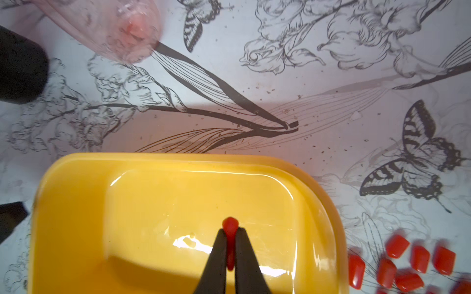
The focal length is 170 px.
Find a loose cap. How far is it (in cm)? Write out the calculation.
Location: (420, 256)
Edges: (416, 270), (423, 247)
Size in the image = √((423 − 416)² + (270 − 247)²) = 24 px
True size ≈ 1.9 cm
Depth = focal length × true size / size in the image = 170 × 1.9 / 24 = 13.5 cm
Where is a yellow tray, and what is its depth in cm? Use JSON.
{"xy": [76, 183], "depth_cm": 17.2}
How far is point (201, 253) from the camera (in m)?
0.177
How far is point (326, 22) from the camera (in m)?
0.165
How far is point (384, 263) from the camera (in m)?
0.140
